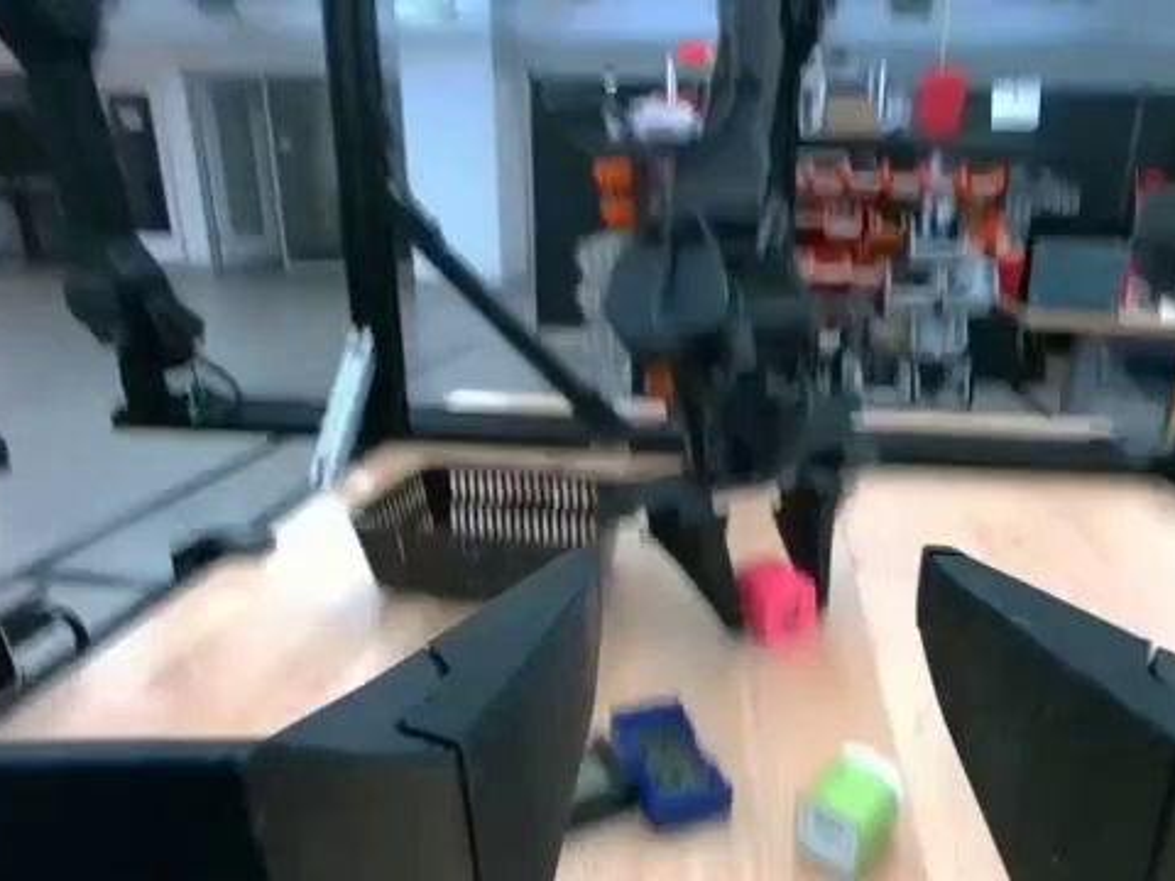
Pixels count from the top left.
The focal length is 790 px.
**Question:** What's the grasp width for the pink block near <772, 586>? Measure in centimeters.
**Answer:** Approximately 4.0 centimetres.

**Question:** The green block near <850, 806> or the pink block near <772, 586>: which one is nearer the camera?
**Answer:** The green block.

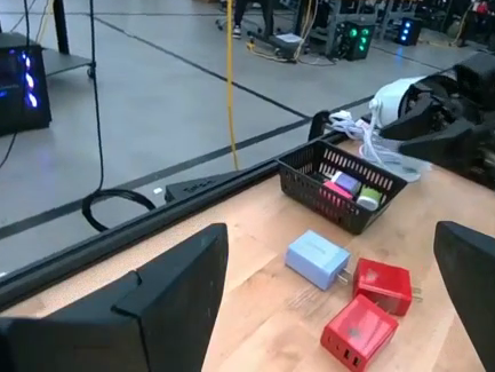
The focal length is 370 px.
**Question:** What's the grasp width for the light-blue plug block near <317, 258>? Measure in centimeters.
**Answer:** Approximately 5.7 centimetres.

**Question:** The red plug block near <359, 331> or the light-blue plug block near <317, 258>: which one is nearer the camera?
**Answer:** The red plug block.

